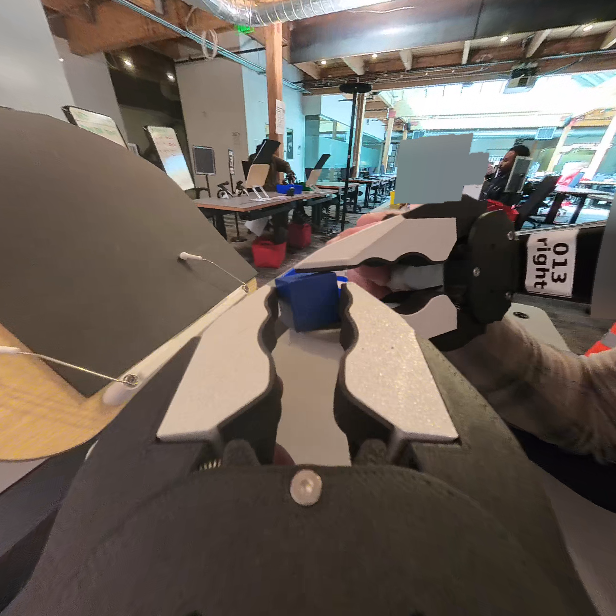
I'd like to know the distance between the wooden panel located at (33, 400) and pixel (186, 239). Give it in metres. 0.244 metres
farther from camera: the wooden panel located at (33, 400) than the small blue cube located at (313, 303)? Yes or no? Yes
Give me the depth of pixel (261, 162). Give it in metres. 2.543 metres
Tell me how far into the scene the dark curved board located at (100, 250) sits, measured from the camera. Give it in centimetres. 26.9 centimetres
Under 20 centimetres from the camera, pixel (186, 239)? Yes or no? No
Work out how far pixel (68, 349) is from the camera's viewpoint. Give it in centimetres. 20.6 centimetres
